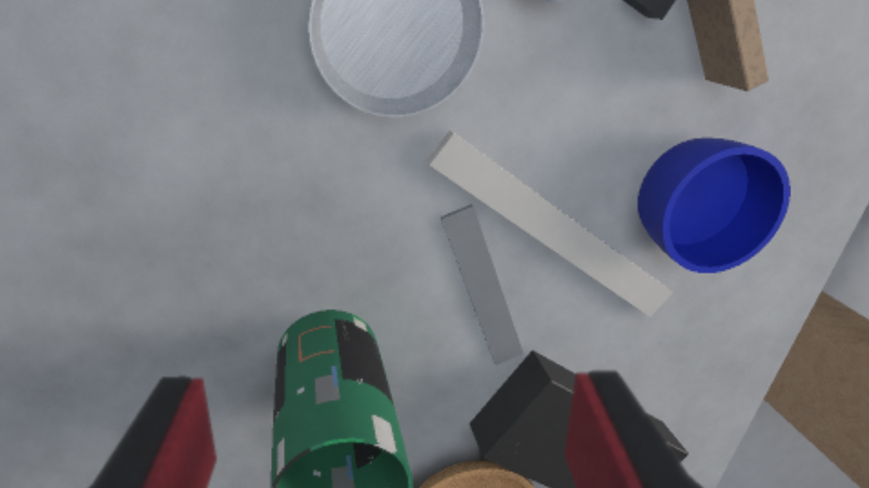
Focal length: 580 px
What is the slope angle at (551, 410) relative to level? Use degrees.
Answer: 0 deg.
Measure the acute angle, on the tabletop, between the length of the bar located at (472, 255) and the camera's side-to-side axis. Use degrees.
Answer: 71 deg.
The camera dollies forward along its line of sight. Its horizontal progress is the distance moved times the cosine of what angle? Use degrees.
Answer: 60 deg.
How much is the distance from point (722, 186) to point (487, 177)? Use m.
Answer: 0.16m.
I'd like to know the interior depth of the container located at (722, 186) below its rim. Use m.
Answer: 0.03m.
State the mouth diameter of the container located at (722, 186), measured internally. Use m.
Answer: 0.07m.
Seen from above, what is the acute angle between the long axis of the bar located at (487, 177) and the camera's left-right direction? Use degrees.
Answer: 39 deg.
